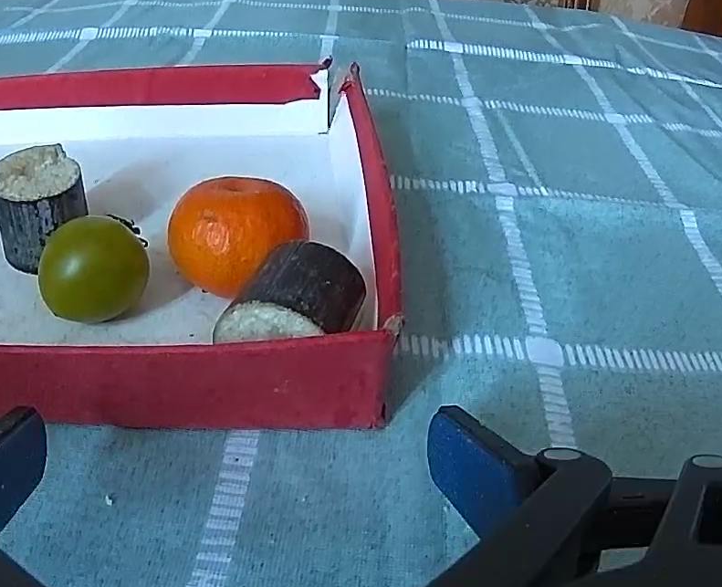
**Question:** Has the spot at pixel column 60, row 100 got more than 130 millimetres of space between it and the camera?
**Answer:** yes

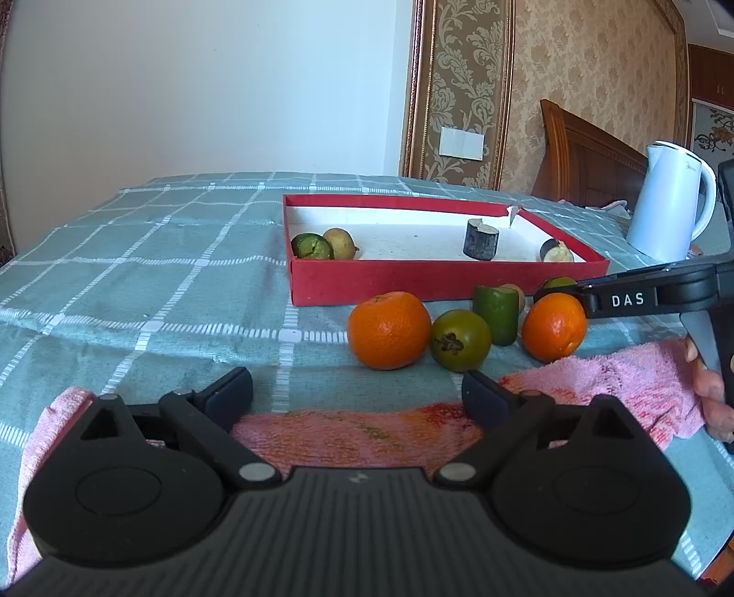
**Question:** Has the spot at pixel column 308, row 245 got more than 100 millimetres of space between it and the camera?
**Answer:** yes

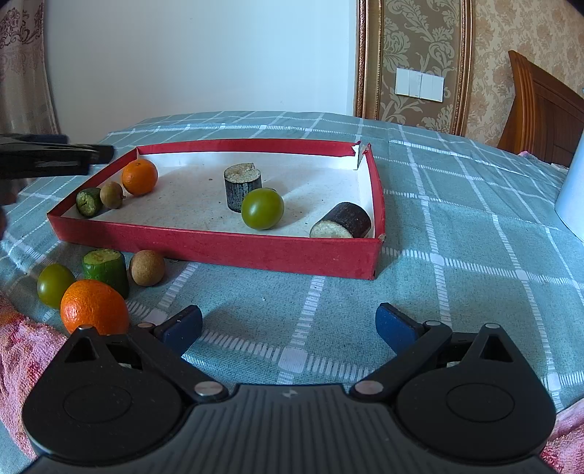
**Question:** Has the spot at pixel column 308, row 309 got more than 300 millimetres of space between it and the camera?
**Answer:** no

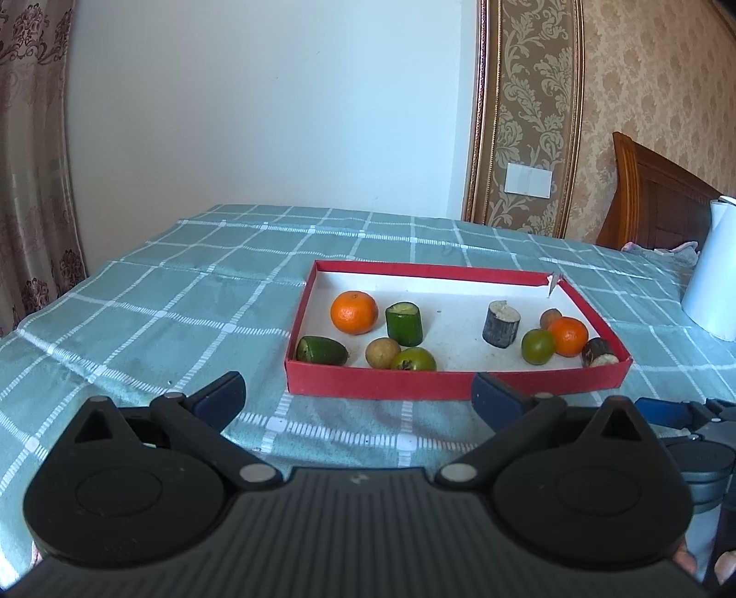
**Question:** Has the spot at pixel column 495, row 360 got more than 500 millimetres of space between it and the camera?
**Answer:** no

